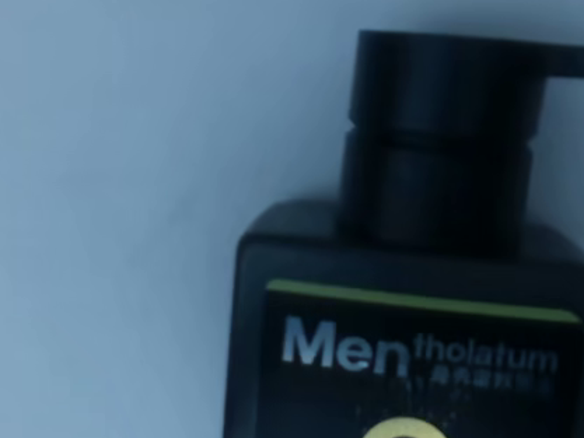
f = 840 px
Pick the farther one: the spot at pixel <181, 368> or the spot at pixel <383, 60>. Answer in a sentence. The spot at pixel <181, 368> is farther.
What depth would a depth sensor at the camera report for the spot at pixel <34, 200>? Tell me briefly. Maybe 19.0 cm.
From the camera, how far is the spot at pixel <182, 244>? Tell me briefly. Depth: 18.8 cm.
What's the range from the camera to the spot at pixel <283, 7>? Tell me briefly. 17.8 cm, roughly.
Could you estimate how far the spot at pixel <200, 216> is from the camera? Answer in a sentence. I'd estimate 18.7 cm.
